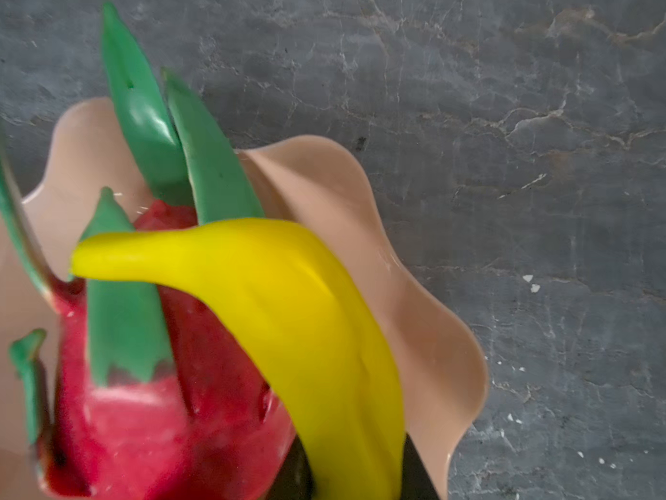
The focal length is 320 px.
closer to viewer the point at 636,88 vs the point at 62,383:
point at 62,383
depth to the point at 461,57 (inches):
7.9
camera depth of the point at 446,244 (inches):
7.5
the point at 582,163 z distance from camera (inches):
7.5
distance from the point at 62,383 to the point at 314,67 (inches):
7.4
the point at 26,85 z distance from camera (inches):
8.4
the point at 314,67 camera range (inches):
8.0
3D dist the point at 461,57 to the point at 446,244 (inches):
4.4
